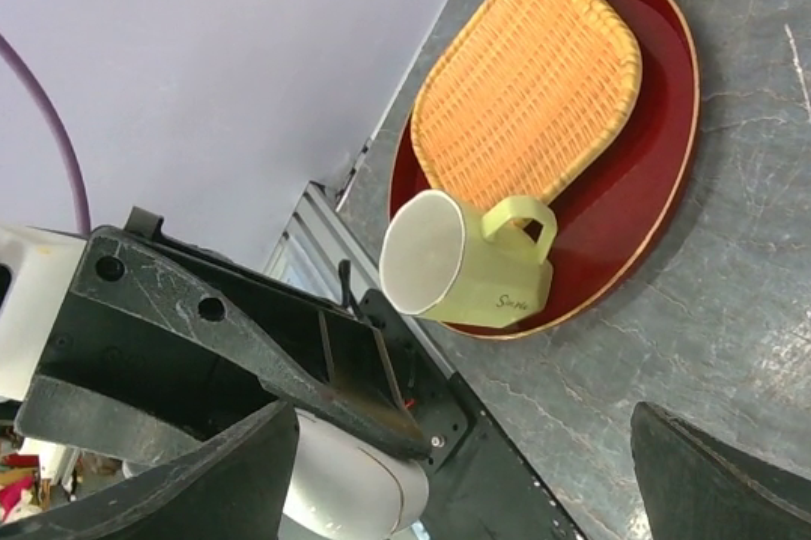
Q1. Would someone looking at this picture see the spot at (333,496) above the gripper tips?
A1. No.

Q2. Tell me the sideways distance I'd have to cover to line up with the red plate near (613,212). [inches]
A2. 4.1 in right.

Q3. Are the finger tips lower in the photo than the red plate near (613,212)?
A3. Yes.

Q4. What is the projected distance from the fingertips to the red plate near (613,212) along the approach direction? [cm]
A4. About 25.7 cm along the axis.

